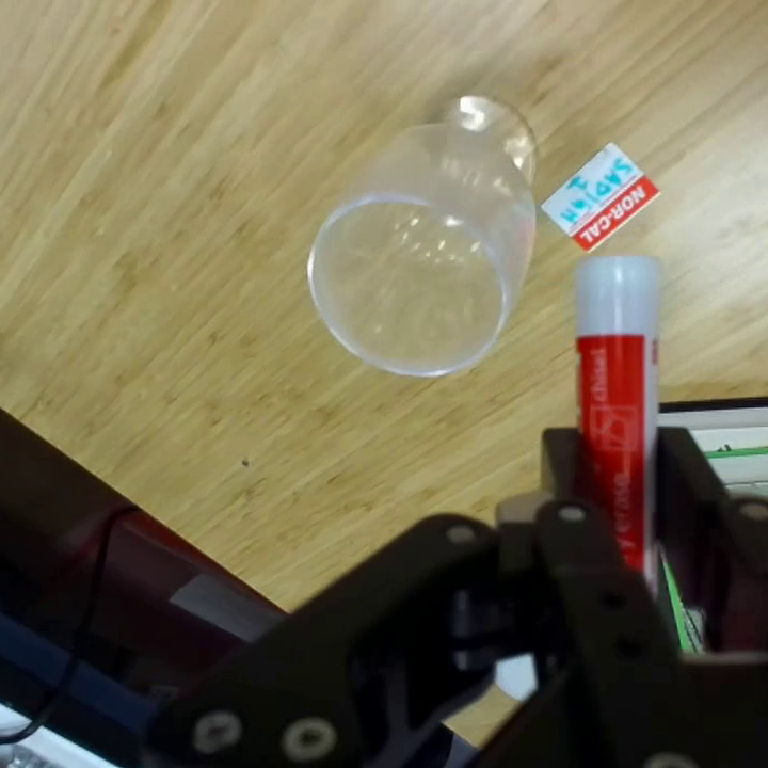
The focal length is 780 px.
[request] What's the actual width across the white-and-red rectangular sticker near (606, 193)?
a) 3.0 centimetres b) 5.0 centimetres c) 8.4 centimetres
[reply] b
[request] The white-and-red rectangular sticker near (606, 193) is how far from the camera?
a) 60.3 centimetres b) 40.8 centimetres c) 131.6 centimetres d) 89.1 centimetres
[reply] b
